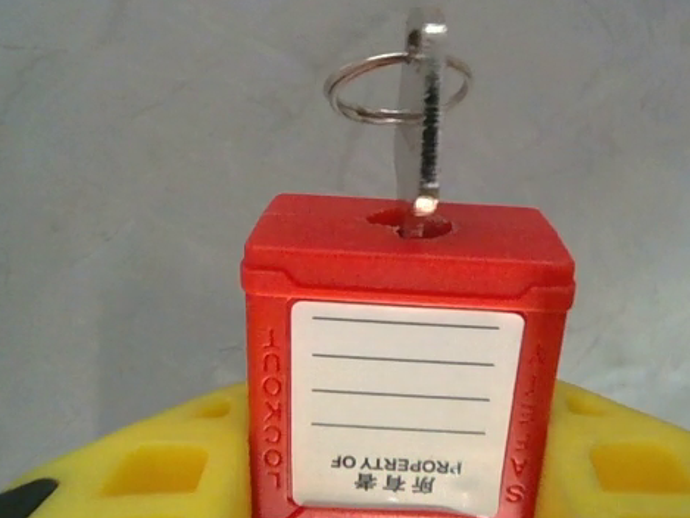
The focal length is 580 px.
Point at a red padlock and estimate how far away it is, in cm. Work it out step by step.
Position in the image: (406, 374)
Opposite edges: (242, 280), (573, 280)
Size in pixels = 573 - 242 = 331 px
Actual size ≈ 3.7 cm
Distance from the camera = focal length * actual size / size in pixels = 580 * 3.7 / 331 = 6.5 cm
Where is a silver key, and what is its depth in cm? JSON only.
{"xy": [427, 124], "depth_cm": 7.4}
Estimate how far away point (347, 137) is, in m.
0.306
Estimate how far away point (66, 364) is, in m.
0.257
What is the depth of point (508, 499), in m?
0.073
